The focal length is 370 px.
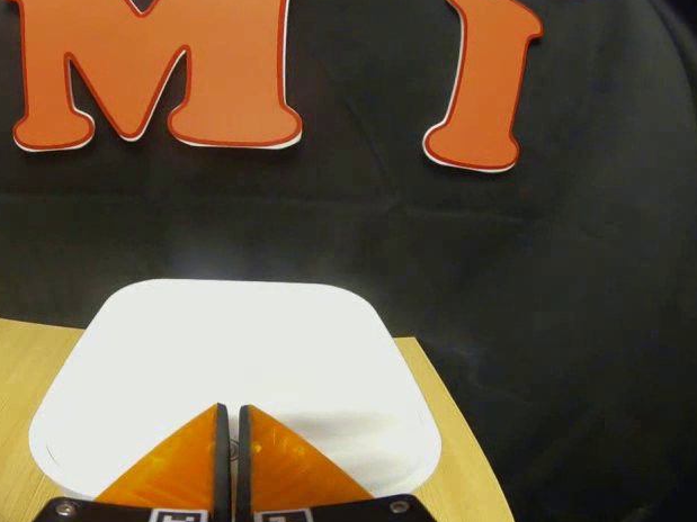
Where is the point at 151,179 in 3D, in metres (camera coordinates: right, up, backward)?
(-0.220, 0.109, -0.358)

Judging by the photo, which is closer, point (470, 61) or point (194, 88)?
point (194, 88)

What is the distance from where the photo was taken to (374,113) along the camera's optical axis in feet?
1.23

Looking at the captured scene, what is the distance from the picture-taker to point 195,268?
45.2 cm

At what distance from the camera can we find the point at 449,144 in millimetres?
418

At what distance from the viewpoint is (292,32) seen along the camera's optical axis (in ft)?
0.97

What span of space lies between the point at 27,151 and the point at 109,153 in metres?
0.12

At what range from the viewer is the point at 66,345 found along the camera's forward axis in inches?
17.49

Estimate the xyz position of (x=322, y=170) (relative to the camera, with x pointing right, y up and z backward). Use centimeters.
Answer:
(-2.6, 11.7, -40.4)

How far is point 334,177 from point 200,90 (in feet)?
0.61

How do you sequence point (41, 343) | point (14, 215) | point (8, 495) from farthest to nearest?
point (41, 343) → point (14, 215) → point (8, 495)

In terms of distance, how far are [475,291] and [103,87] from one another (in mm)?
626

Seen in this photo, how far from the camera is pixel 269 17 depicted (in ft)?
0.91

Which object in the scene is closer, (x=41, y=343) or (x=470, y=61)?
(x=470, y=61)

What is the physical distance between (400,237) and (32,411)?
58.3 centimetres

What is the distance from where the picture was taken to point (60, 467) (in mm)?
89

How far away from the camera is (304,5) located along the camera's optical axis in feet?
0.92

